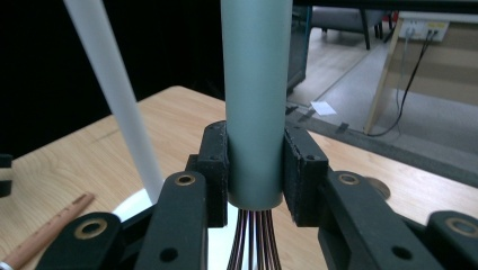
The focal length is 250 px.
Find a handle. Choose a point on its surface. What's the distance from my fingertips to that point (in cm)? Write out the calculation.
Where the fingertips would meet: at (257, 149), depth ≈ 11.2 cm
Handle: at (256, 100), depth ≈ 8.3 cm
Forward = object depth − fingertip depth = 8.3 − 11.2 = -2.9 cm
Right of the fingertips ≈ -0.3 cm
Down from the fingertips ≈ -1.8 cm
Total distance = √(forward² + right² + down²) = √((-2.9)² + (-0.3)² + (-1.8)²) = 3.4 cm
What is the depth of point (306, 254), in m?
0.286
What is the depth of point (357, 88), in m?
2.023
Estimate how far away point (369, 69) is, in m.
2.328
